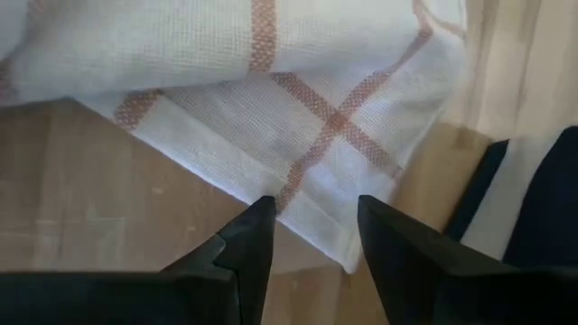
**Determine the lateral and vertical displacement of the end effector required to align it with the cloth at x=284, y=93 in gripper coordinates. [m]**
Left by 0.012m and up by 0.042m

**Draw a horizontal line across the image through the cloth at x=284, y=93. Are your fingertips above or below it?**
Below

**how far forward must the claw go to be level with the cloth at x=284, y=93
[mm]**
About 17mm

